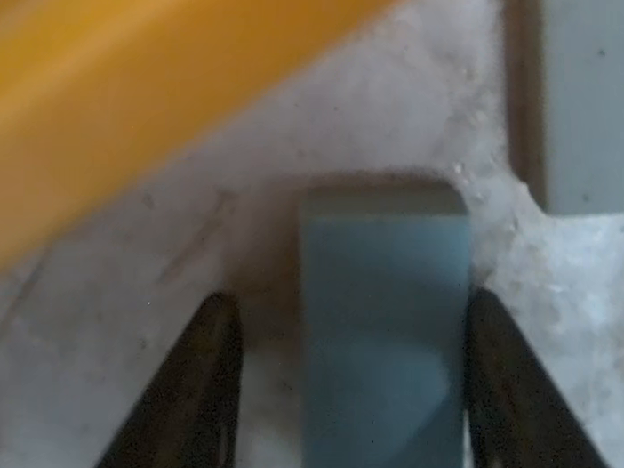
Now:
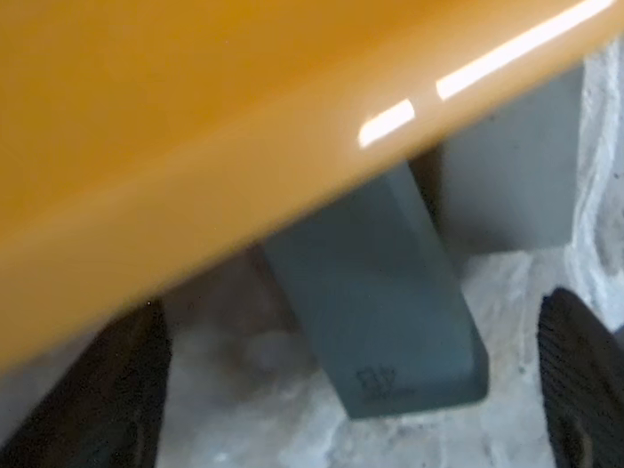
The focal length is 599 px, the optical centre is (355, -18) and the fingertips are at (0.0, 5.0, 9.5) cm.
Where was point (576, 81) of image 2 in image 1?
out of view
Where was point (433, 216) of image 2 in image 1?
[530, 185]
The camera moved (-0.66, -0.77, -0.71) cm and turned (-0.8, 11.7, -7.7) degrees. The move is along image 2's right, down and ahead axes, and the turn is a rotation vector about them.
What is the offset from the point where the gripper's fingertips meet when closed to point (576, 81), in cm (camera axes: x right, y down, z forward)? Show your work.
Match in image 1: out of view, so can't triangulate
Depth by eye ≈ 9.6 cm
Right of the camera = (x - centre x) × depth / focal length = (576 - 355) × 9.6 / 599 = 3.5 cm
Down from the camera = (y - centre y) × depth / focal length = (81 - (-18)) × 9.6 / 599 = 1.6 cm
Offset = (right, down, depth) - fingertips = (3.5, 1.6, 9.6) - (0.0, 5.0, 9.5) = (3.5, -3.4, 0.1) cm
Between the fingers? no
